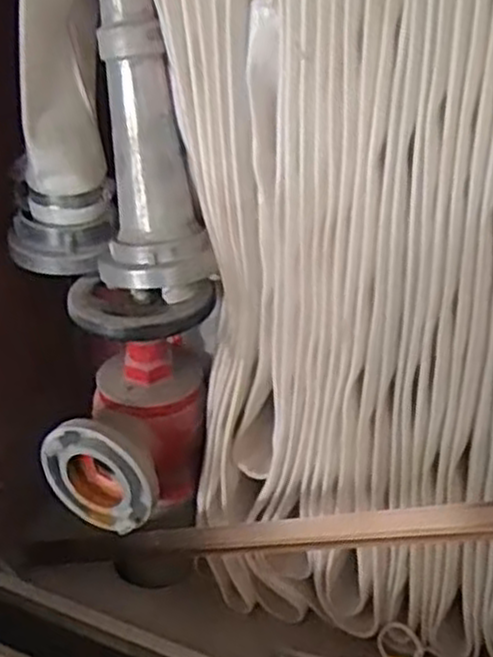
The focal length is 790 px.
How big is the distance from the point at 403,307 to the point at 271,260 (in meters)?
0.10

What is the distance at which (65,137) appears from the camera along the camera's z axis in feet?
2.11

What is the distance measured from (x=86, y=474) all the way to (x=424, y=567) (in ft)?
0.96

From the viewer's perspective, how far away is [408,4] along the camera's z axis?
44.5 cm

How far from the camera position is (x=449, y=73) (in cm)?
45.3

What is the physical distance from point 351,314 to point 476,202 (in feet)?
0.39

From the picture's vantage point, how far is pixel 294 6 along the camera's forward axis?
47.9 cm

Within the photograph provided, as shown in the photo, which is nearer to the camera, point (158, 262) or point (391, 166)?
point (391, 166)

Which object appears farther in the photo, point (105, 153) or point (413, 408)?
point (105, 153)

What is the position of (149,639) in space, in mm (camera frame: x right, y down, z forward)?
(-85, 272, 685)

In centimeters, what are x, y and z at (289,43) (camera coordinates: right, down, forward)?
(2.6, -17.2, 48.8)

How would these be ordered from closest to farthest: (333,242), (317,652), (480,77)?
(480,77) < (333,242) < (317,652)

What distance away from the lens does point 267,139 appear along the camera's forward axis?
546 mm

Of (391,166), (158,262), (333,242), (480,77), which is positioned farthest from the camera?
(158,262)

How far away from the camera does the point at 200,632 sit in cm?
73.3

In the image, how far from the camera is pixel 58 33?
0.60m

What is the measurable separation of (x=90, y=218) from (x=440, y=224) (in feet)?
1.03

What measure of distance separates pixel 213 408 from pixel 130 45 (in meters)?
0.29

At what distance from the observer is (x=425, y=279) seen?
531mm

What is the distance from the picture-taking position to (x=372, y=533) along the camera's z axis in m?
0.54

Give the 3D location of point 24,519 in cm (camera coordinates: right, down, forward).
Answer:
(-22.7, 19.6, 79.9)

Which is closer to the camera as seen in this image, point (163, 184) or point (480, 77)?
point (480, 77)

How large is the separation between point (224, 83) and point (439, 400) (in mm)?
267
